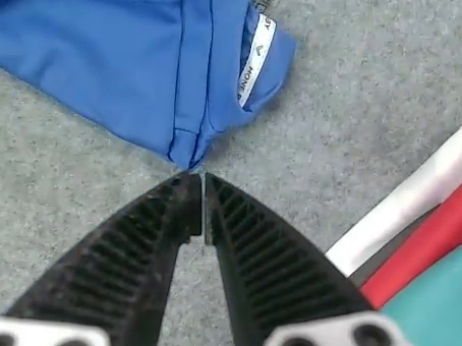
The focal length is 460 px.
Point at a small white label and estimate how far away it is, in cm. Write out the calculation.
Position in the image: (267, 26)
Opposite edges: (240, 106), (269, 18)
Size in the image = sqrt((269 - 240)**2 + (106 - 18)**2) = 93 px
Real size ~ 5.0 cm
Distance from the camera = focal length * real size / size in the image = 460 * 5.0 / 93 = 24.7 cm
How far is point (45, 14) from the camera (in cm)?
24.5
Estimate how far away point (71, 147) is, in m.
0.26
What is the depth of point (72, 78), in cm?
24.9
